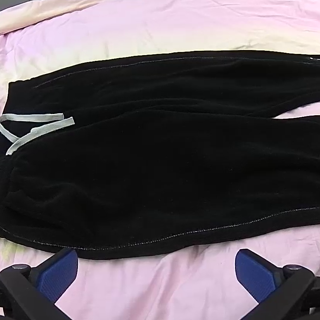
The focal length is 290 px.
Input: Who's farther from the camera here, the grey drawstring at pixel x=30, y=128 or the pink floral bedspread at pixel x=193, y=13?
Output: pink floral bedspread
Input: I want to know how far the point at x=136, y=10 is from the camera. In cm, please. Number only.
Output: 84.3
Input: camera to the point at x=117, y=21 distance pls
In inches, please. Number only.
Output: 31.9
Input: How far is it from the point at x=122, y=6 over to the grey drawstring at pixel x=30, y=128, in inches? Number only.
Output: 24.0
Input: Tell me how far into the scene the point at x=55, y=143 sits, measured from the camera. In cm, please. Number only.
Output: 47.3
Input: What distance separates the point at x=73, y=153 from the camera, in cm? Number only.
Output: 46.4
